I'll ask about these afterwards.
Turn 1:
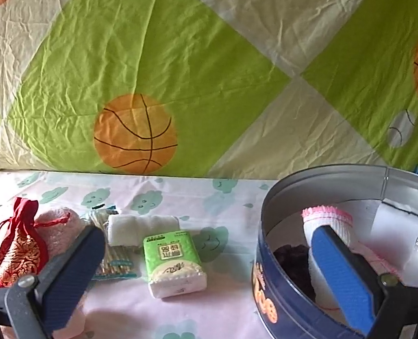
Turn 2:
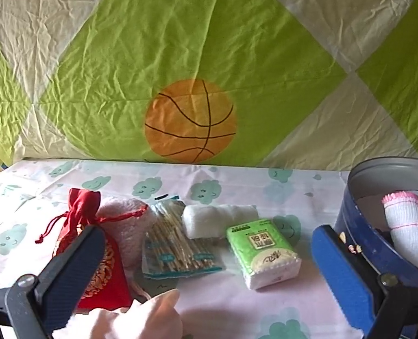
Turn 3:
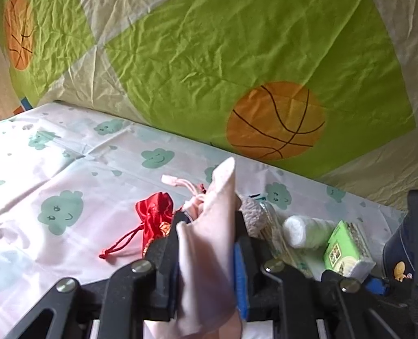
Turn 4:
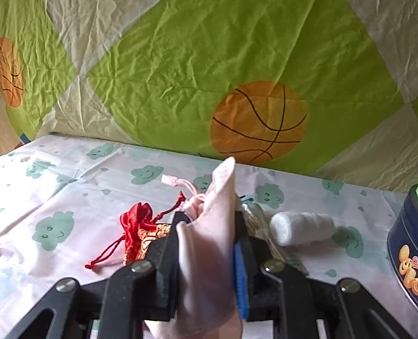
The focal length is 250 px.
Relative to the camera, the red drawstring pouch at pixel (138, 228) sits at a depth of 8.4 inches.
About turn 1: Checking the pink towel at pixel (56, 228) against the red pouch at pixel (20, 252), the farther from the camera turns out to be the pink towel.
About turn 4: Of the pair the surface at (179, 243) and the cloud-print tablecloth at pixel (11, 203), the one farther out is the cloud-print tablecloth at pixel (11, 203).
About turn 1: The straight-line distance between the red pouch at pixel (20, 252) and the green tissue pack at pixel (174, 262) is 6.2 inches.
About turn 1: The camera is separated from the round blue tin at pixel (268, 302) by 6.3 inches.
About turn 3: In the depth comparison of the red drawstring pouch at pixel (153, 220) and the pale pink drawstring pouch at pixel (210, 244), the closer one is the pale pink drawstring pouch.
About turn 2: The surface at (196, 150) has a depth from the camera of 16.2 inches.
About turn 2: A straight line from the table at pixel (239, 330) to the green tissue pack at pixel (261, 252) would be 2.8 inches long.
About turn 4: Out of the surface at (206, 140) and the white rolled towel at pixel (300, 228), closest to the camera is the white rolled towel at pixel (300, 228).
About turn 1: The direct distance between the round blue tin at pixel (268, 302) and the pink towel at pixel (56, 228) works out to 8.5 inches.
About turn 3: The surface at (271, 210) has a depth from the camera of 10.8 inches.
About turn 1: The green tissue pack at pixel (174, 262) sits 8.2 inches from the camera.
